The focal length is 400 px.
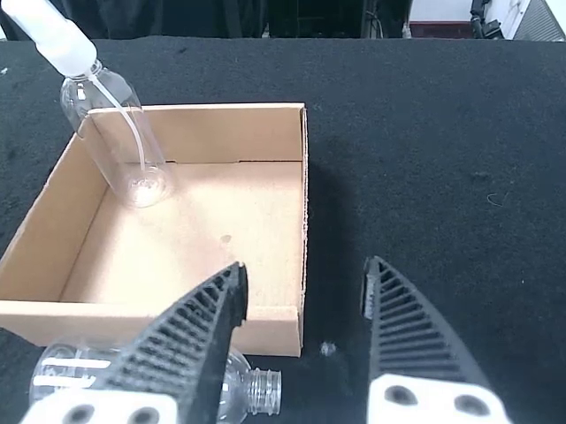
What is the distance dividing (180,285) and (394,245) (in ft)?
0.423

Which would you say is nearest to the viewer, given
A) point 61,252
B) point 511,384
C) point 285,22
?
point 511,384

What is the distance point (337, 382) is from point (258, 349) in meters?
0.042

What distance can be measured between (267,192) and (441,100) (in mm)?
157

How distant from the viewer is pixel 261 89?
0.336 m

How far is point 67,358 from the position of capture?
18.0cm

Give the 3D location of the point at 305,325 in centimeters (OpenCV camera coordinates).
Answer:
(1.5, 6.3, 21.6)

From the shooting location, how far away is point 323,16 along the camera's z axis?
3.992ft

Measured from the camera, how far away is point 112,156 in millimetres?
232

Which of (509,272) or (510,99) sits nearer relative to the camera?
(509,272)

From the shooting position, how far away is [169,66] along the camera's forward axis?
0.366 m

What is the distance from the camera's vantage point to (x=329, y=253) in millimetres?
240

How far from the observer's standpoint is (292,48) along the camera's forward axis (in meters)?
0.368

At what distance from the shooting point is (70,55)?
0.186m

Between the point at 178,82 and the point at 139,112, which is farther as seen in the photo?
the point at 178,82

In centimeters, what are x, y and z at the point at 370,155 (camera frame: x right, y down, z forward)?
(6.5, -3.7, 28.3)

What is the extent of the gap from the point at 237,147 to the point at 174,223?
2.60 inches

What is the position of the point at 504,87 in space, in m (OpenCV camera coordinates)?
(0.176, -0.093, 0.313)

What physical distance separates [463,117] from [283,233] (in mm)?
165

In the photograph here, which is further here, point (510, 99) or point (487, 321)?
point (510, 99)

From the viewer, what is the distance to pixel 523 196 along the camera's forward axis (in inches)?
9.95

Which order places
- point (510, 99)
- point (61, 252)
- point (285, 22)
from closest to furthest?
point (61, 252)
point (510, 99)
point (285, 22)

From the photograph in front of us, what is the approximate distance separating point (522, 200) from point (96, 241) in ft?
0.884
